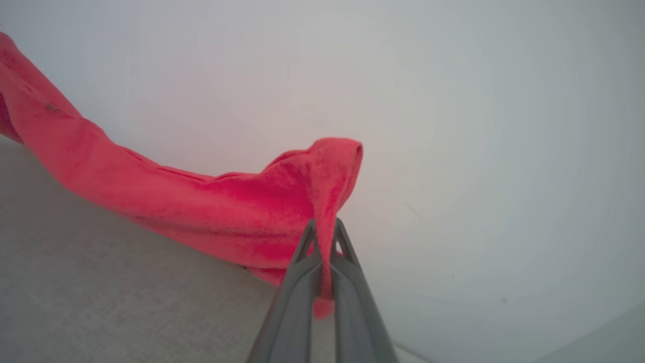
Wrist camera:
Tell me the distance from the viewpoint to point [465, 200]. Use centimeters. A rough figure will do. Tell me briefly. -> Looking through the camera, point [465, 200] is about 24 centimeters away.
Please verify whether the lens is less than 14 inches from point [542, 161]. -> yes
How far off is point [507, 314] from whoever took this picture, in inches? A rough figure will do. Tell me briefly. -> The z-distance from the camera to point [507, 314] is 12 inches.
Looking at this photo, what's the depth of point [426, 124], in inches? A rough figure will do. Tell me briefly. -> From the lens, point [426, 124] is about 9 inches away.
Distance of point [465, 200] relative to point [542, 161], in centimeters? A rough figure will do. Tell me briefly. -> In the real scene, point [542, 161] and point [465, 200] are separated by 7 centimeters, point to point.
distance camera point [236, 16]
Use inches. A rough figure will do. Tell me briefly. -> Looking through the camera, point [236, 16] is about 9 inches away.
